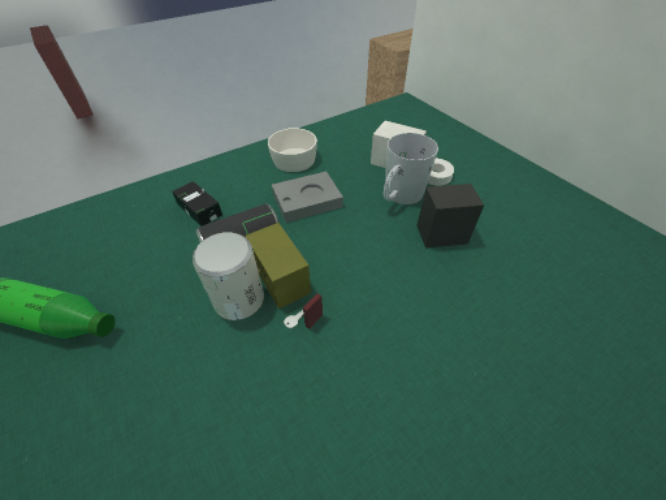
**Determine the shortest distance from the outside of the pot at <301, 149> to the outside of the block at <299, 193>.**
4.8 centimetres

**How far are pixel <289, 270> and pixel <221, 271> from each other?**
9.2 centimetres

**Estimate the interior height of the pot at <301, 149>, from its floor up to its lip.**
4.4 centimetres

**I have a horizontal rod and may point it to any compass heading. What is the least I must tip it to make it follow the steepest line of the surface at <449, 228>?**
90 degrees

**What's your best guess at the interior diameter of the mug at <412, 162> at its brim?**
8.5 centimetres

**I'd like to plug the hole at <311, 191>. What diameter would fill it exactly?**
4.3 centimetres

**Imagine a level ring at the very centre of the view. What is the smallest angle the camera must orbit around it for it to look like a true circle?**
42 degrees

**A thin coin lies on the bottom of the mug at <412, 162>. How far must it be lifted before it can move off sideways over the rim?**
10.0 centimetres

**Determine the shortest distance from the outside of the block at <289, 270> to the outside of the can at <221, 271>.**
0.6 centimetres

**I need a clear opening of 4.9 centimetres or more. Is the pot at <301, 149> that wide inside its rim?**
yes

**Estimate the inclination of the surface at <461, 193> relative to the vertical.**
90 degrees

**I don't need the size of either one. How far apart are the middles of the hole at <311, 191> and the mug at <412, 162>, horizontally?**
18.1 centimetres

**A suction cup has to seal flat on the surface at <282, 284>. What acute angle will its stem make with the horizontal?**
1 degree

